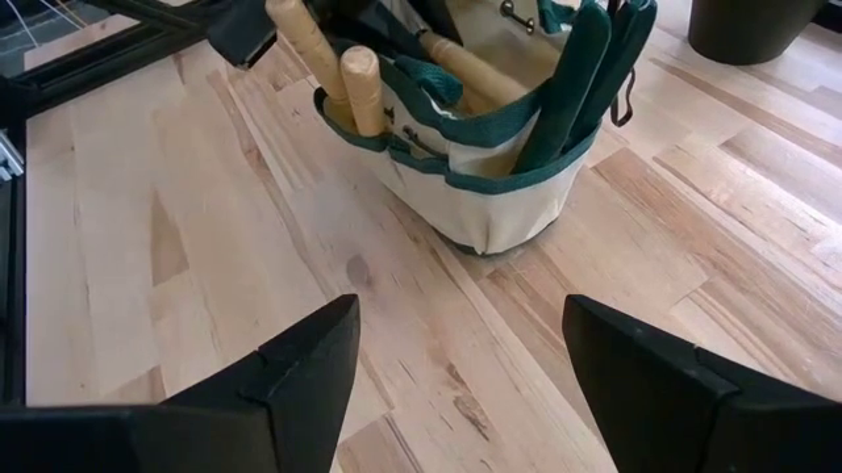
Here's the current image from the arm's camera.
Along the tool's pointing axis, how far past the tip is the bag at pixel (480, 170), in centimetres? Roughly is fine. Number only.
12
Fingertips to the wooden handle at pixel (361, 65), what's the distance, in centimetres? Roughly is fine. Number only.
13
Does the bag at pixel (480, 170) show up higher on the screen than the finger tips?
yes
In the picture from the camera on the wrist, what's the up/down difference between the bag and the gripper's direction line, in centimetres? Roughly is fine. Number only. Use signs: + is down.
-1
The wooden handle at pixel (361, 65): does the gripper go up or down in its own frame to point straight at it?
up
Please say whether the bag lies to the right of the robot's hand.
yes
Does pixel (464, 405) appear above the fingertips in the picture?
no
